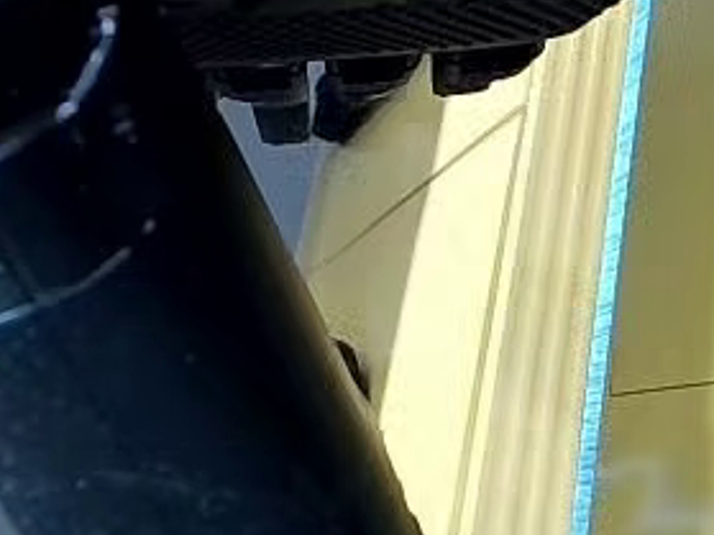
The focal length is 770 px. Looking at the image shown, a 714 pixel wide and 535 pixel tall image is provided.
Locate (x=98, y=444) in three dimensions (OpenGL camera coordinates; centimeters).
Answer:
(-2.1, -1.4, -6.0)

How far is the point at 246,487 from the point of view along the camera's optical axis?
0.07 meters

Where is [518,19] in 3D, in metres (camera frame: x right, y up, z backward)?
(0.015, 0.023, -0.073)

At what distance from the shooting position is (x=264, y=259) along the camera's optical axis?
65 mm

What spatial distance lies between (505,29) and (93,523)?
0.06 meters

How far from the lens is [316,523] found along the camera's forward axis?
69mm

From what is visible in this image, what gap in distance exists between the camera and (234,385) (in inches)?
2.45

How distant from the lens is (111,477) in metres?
0.06

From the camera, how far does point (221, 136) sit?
0.201 ft

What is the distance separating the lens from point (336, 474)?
0.228 ft

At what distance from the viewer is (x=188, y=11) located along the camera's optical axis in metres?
0.06

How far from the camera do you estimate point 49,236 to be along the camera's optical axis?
0.176 ft

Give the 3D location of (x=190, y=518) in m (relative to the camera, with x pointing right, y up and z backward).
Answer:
(-0.014, -0.021, -0.065)
